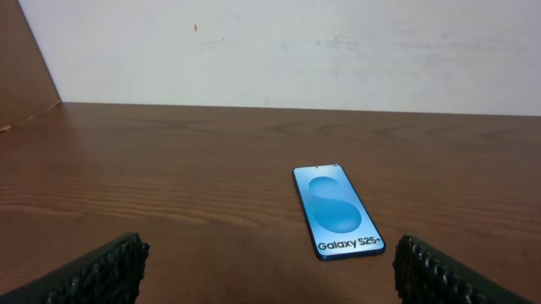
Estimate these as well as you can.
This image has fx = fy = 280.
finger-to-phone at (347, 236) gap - 227 mm
